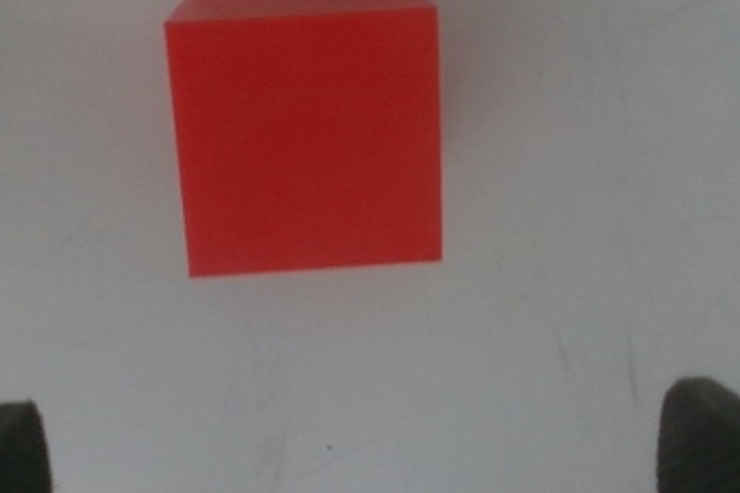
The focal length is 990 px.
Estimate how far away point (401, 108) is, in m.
0.178
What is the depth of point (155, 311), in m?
0.241
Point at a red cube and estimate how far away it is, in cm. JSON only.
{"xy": [302, 64], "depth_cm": 17.5}
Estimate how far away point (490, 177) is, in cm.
23.6
